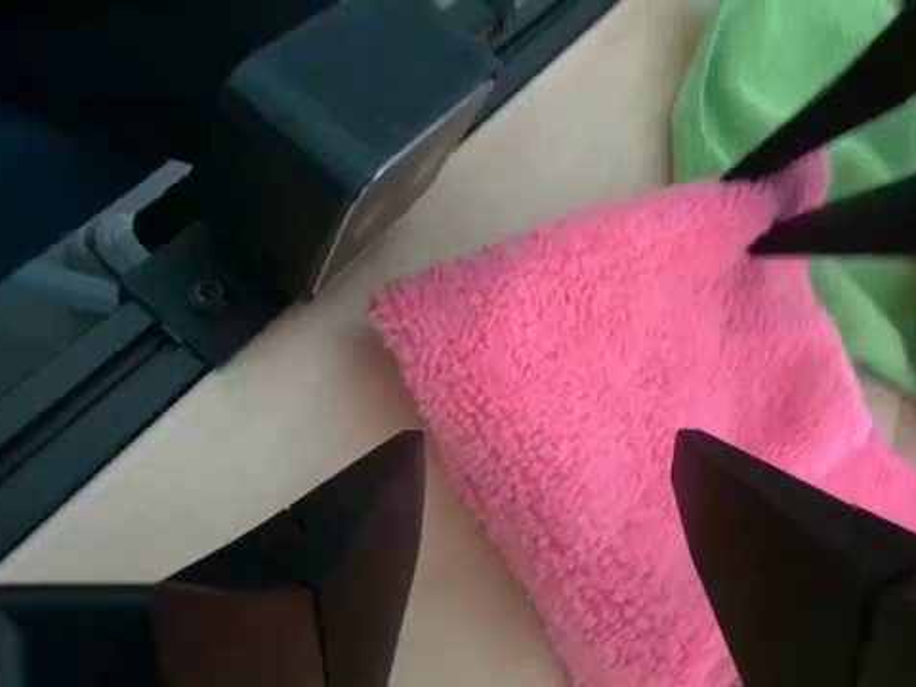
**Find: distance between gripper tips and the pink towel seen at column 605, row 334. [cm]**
5.1 cm

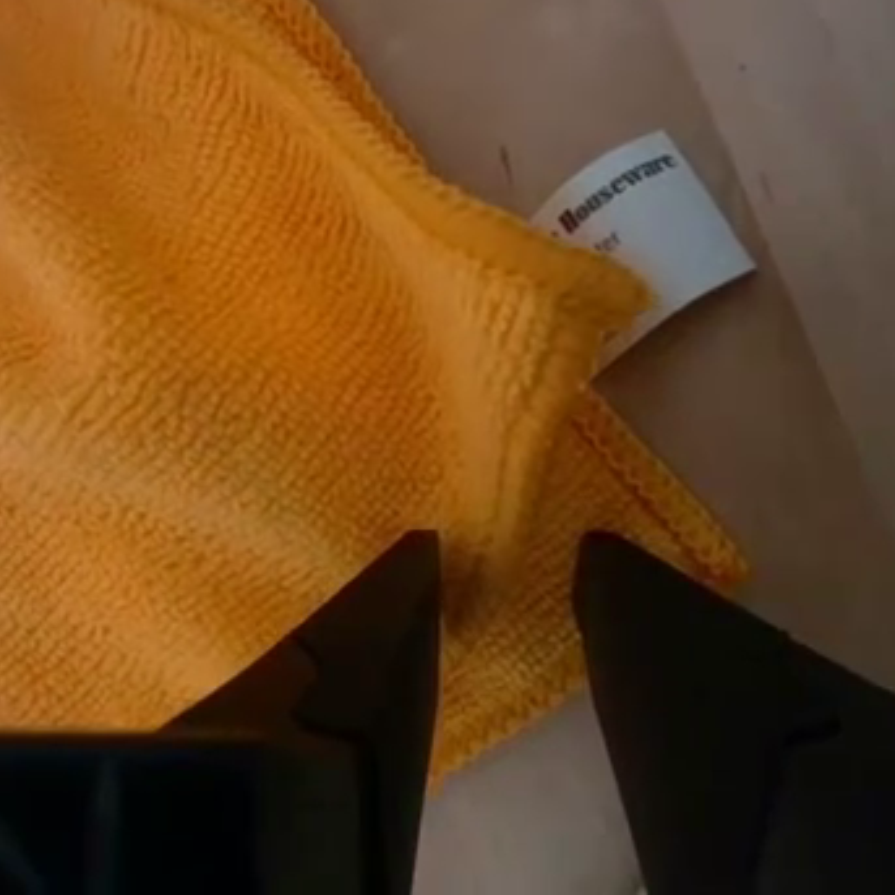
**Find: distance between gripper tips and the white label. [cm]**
4.7 cm

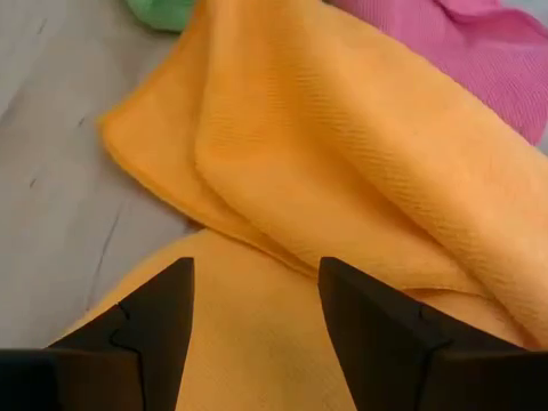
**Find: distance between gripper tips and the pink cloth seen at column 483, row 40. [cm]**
25.2 cm

